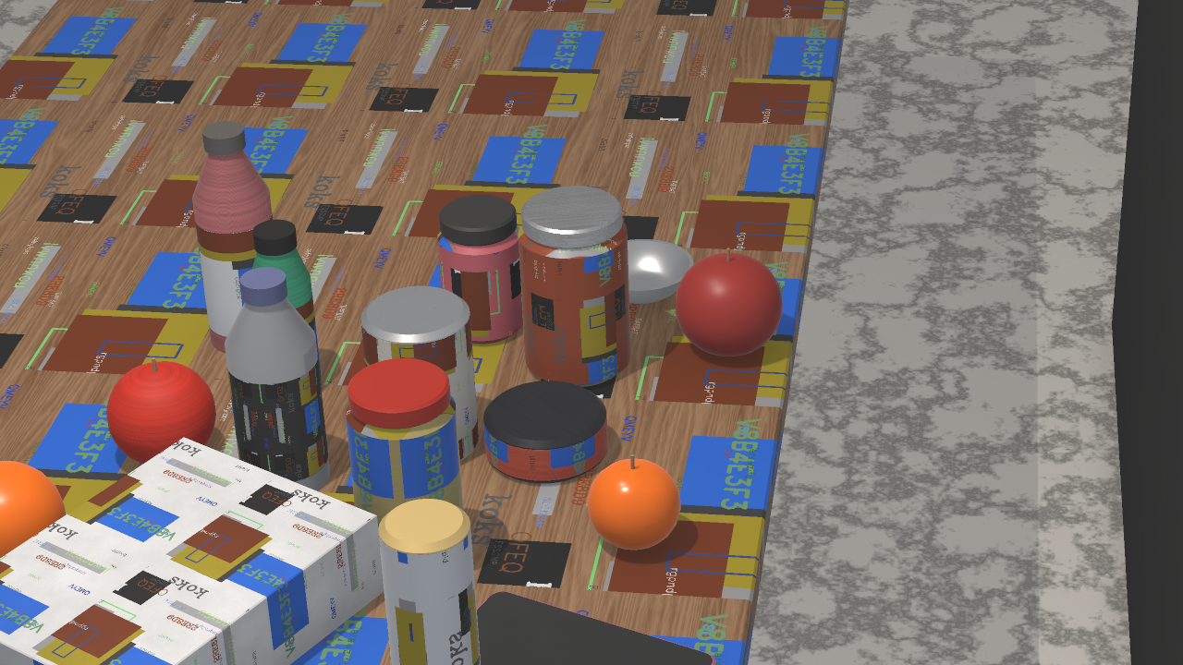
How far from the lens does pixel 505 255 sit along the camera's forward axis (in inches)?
72.03

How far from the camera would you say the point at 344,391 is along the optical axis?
71.48 inches

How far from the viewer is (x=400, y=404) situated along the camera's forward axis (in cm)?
155.0

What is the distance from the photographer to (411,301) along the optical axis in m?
1.70

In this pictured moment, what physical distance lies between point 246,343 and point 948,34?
2331 mm

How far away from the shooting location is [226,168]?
180.0 cm

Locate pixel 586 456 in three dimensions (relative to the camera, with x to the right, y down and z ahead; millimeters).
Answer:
(-3, 85, 1700)

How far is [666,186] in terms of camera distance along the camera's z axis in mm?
2077

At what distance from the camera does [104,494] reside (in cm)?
160.2

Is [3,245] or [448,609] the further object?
[3,245]

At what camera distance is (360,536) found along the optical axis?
5.131ft

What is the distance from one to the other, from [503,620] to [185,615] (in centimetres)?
20.0

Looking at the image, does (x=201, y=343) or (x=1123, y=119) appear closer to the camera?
(x=201, y=343)

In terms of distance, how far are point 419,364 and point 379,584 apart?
0.14 metres

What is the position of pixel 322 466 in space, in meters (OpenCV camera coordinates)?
(-0.184, 0.092, 1.702)

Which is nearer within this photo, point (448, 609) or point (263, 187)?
point (448, 609)

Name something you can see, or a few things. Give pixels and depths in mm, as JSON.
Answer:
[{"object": "bottle", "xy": [226, 223], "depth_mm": 1808}]

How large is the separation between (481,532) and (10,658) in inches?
13.06
